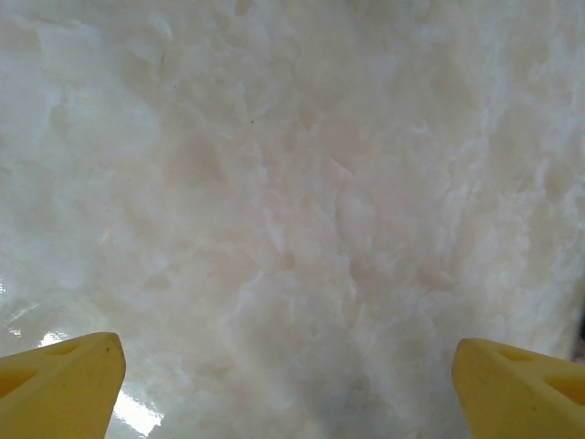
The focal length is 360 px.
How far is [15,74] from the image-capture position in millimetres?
159

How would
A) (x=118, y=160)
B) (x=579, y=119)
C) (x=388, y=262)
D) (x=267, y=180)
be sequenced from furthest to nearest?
(x=579, y=119) > (x=388, y=262) > (x=267, y=180) > (x=118, y=160)

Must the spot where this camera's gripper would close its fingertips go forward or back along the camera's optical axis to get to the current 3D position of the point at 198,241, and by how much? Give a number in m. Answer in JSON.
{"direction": "forward", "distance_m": 0.111}

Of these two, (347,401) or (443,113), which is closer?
(443,113)

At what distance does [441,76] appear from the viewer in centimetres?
24.1

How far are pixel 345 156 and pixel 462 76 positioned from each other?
0.106 m

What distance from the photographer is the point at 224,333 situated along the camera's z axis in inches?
8.76

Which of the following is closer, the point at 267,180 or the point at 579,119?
the point at 267,180

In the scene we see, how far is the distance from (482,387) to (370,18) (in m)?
0.207

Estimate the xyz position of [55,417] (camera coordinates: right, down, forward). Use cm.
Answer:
(-4.5, 3.8, 6.8)

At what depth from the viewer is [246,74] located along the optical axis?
0.639 feet

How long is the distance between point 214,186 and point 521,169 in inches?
9.73

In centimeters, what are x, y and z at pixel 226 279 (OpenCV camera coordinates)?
(-3.6, 3.4, 21.5)

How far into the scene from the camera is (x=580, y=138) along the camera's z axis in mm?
306

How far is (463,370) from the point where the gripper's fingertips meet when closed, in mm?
45

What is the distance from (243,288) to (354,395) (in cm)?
13.1

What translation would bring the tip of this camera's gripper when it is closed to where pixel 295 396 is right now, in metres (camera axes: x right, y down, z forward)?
(0.006, 0.089, 0.159)

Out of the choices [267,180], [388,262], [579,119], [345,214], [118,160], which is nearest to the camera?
[118,160]

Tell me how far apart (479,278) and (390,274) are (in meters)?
0.092

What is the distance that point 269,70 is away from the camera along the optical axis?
199 mm

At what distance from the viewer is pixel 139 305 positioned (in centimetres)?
20.0

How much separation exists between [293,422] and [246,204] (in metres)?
0.164

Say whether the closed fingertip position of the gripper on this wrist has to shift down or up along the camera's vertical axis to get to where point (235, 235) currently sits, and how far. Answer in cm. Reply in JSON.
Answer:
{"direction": "up", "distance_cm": 2.7}

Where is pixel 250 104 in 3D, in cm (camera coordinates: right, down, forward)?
(-2.0, -6.5, 19.9)

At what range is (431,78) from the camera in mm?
239

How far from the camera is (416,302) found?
27.6 cm

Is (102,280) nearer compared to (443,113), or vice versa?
(102,280)
